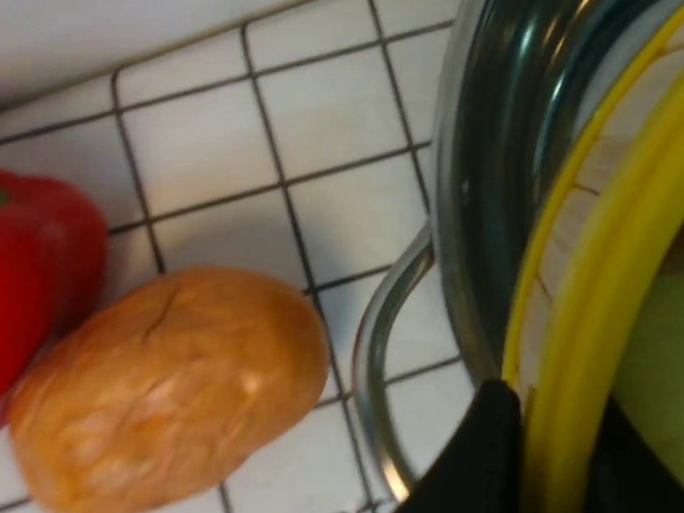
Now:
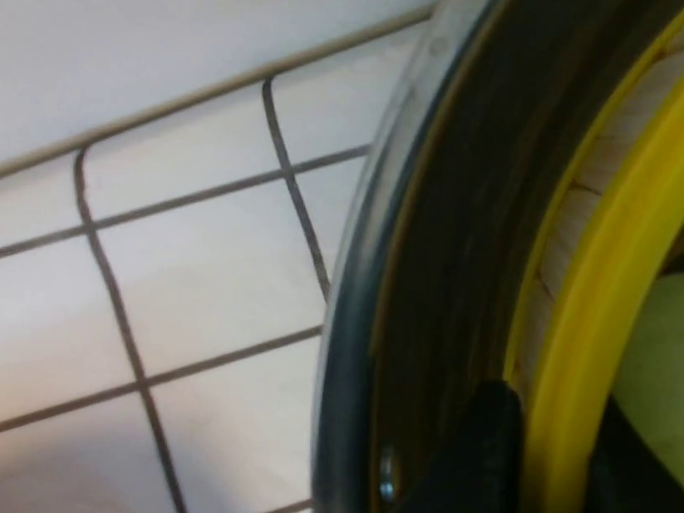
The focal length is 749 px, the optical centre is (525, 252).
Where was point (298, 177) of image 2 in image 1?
[389, 45]
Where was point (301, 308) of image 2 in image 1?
[389, 135]
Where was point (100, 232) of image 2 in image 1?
[259, 78]
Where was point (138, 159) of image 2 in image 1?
[282, 31]
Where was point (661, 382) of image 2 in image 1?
moved
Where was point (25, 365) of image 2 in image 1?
[202, 168]
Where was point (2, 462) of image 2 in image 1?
[186, 232]
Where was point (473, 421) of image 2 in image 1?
on the gripper
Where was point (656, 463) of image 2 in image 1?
on the gripper
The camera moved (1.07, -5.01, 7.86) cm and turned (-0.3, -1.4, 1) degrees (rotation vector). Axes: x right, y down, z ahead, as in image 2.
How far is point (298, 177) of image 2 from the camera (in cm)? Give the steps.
In image 1: (389, 45)
Lens distortion: small
Corrected for the turn = (389, 45) rotated by (0.3, 1.4, -1) degrees = (404, 44)
Shift in y = 44 - 177 = -133 px
Pixels from centre = 44 - 252 = -208 px
Depth = (focal length * move down - pixels from centre * move ahead) / shift = (749 * (-5.01) - (-208) * 7.86) / (-133) = (-3752.49 - (-1634.88)) / (-133) = -2117.61 / (-133) = 15.9 cm
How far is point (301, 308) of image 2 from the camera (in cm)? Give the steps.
In image 1: (389, 135)
Lens distortion: small
Corrected for the turn = (389, 135) rotated by (0.3, 1.4, -1) degrees = (406, 134)
Shift in y = 134 - 308 = -174 px
Pixels from centre = 134 - 252 = -118 px
Depth = (focal length * move down - pixels from centre * move ahead) / shift = (749 * (-5.01) - (-118) * 7.86) / (-174) = (-3752.49 - (-927.48)) / (-174) = -2825.01 / (-174) = 16.2 cm
